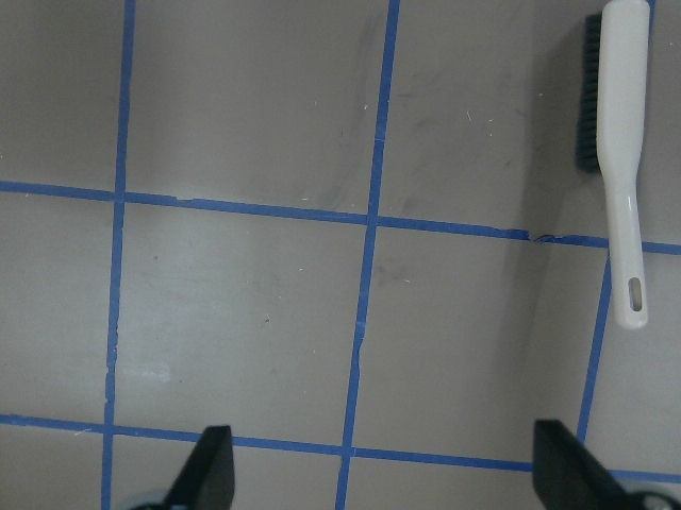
Prompt: My fingers vs the brush handle near <630, 300>: how far apart, left to right? No need to be exact.
Response: 221mm to the right

Prompt: If the end effector travels 140mm straight along where it's pointed, does it stop short of the brush handle near <630, 300>?
Response: Yes

